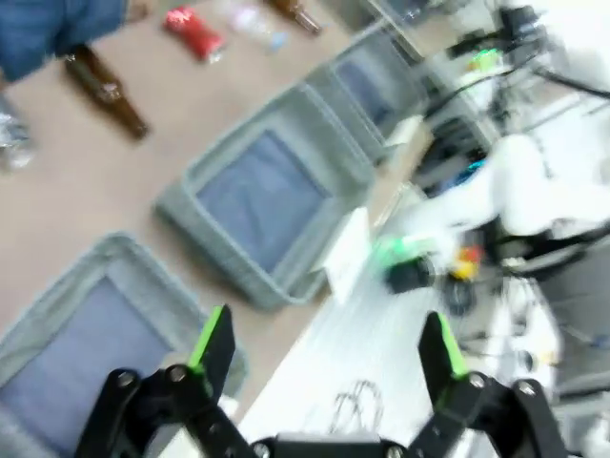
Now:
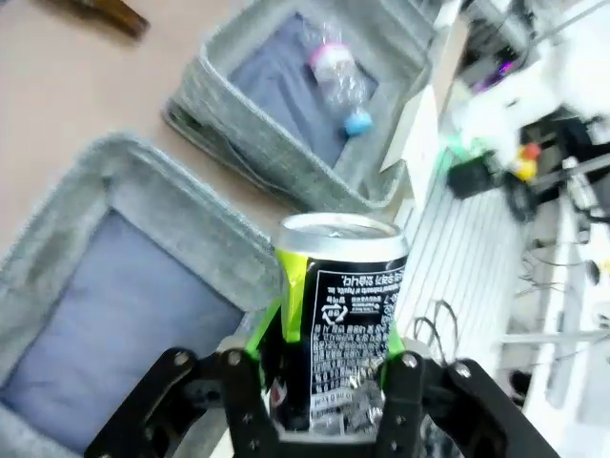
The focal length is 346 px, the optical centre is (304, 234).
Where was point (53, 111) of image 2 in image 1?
[68, 186]
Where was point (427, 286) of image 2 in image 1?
[351, 369]
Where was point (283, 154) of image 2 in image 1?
[231, 258]
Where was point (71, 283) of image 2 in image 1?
[68, 322]
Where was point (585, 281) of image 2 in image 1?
[516, 368]
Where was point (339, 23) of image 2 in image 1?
[304, 144]
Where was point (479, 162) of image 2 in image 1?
[415, 263]
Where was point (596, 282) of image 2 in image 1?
[529, 370]
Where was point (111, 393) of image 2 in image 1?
[85, 407]
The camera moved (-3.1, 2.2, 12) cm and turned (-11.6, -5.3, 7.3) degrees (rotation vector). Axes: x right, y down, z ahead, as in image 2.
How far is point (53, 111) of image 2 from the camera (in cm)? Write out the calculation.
Match in image 1: (68, 186)
Lens distortion: too large to triangulate
Depth ≈ 27.2 cm
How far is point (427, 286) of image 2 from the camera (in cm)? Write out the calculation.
Match in image 1: (351, 369)
Lens distortion: too large to triangulate
Depth ≈ 62.2 cm
